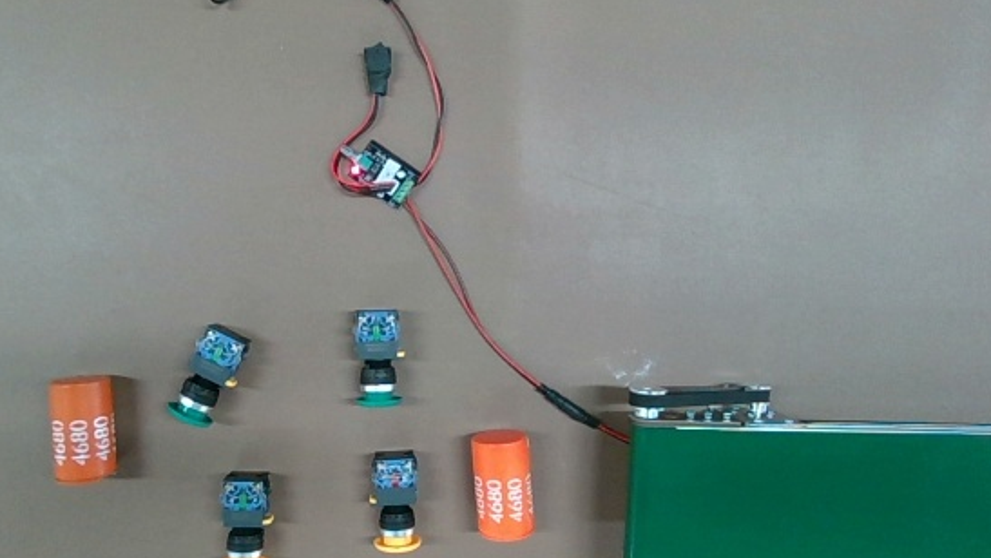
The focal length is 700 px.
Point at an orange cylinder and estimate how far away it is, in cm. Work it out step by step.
Pixel: (502, 479)
Edges: (499, 429), (506, 540)
Span in the image = √((506 - 499)² + (540 - 429)²) = 111 px
Actual span ≈ 8.7 cm
Distance = focal length · actual span / span in the image = 700 · 8.7 / 111 = 54.9 cm
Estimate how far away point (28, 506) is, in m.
0.58
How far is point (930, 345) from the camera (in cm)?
59.9
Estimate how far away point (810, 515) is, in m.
0.54
